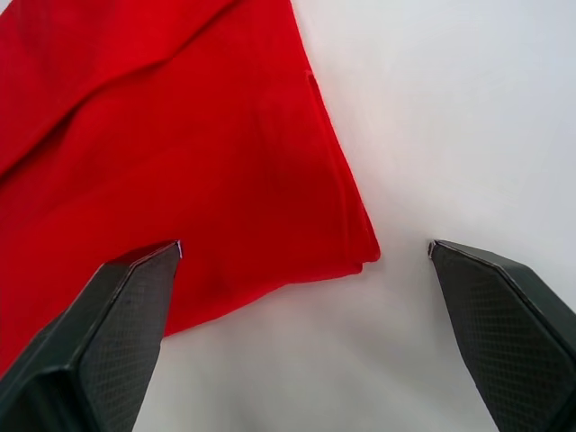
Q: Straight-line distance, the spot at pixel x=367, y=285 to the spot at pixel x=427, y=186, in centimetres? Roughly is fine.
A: Approximately 3 centimetres.
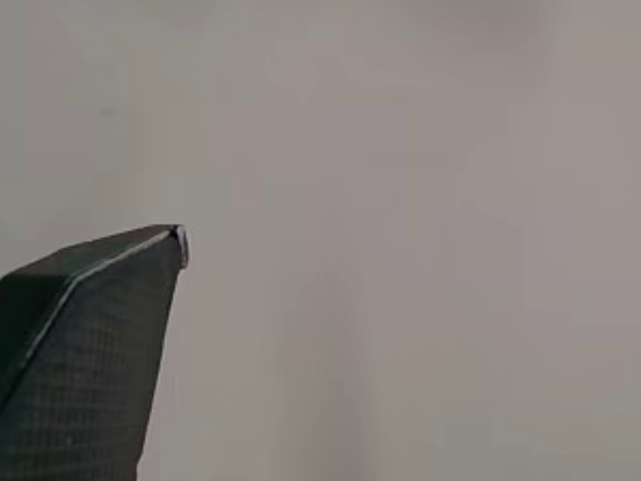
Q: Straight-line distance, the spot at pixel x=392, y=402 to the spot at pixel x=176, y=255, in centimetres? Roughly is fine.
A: Approximately 11 centimetres.
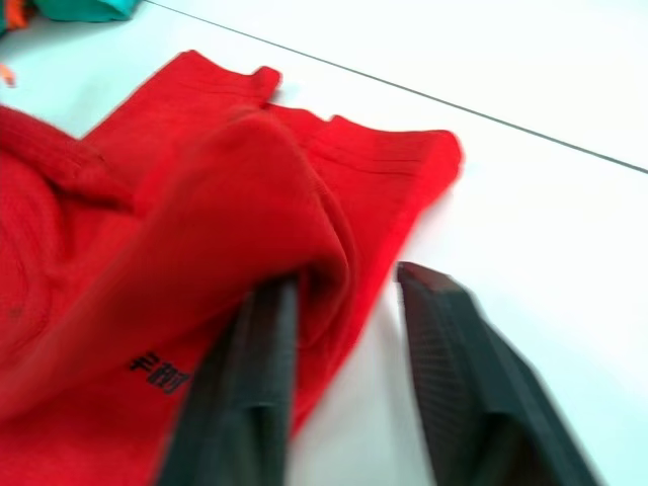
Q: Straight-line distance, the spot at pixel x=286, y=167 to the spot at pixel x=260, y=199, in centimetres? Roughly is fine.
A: Approximately 1 centimetre.
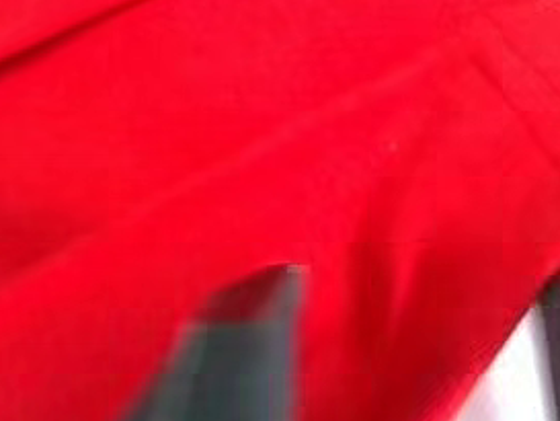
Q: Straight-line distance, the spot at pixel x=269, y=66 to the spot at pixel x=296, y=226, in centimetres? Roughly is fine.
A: Approximately 3 centimetres.
